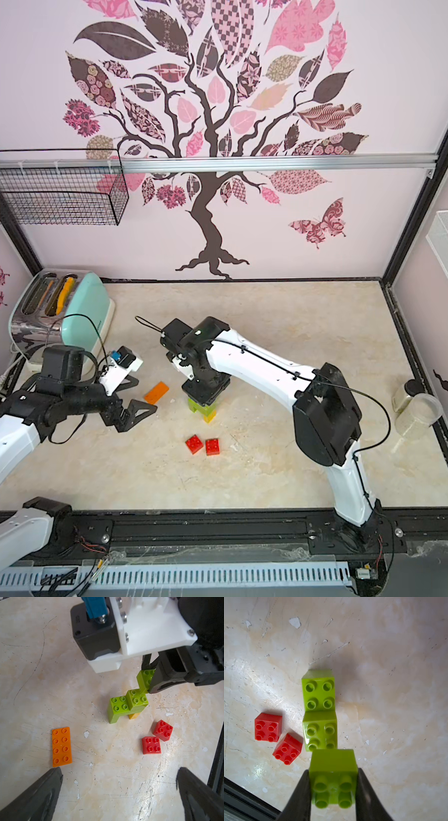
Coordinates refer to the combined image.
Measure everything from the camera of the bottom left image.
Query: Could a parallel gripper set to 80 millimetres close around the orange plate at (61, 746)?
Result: yes
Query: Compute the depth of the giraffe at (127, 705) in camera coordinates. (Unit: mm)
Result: 235
